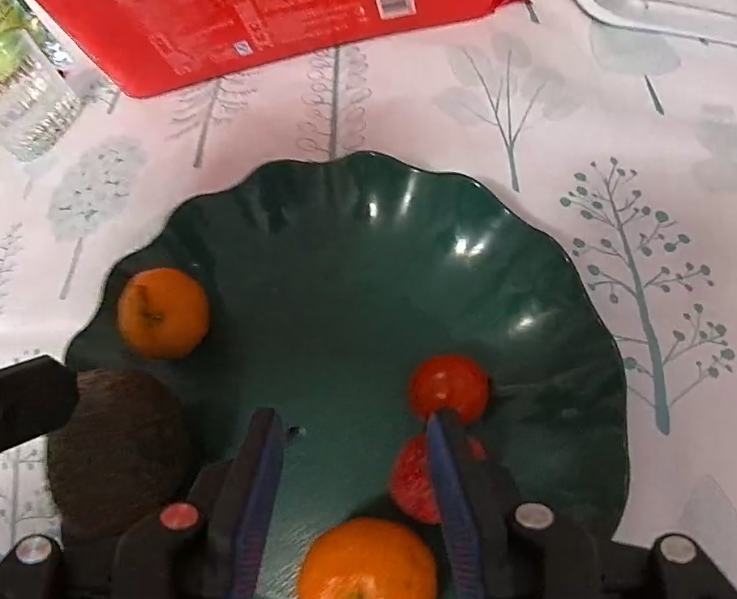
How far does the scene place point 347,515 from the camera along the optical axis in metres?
0.175

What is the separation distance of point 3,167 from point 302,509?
1.280 feet

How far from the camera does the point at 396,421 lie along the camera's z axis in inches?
7.29

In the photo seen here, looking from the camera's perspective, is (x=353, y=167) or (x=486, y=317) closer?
(x=486, y=317)

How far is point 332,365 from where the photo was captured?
0.199 m

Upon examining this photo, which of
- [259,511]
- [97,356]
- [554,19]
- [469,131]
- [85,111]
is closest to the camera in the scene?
[259,511]

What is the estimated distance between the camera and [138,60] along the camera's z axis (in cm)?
27.3

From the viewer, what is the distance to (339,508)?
0.177m

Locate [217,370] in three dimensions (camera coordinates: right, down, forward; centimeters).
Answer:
(-6.6, 3.1, 20.9)

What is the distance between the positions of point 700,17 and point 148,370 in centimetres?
38.5

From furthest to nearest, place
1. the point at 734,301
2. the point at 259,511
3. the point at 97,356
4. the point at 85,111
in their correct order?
the point at 85,111 > the point at 97,356 > the point at 734,301 > the point at 259,511

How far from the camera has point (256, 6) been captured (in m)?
0.249

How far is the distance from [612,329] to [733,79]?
0.645ft

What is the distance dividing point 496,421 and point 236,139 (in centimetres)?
21.4

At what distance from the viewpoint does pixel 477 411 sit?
6.55 inches

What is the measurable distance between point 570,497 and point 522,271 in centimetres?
8.5

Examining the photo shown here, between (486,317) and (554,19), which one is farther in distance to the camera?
(554,19)

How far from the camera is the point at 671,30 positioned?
0.790 ft

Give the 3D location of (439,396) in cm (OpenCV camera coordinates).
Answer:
(2.4, 3.3, 16.6)

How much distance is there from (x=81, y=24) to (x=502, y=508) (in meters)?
0.323

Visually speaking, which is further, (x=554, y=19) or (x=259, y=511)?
(x=554, y=19)

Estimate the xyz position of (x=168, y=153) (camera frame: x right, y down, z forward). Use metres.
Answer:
(-0.126, -0.092, 0.285)

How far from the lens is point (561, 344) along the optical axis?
169 mm
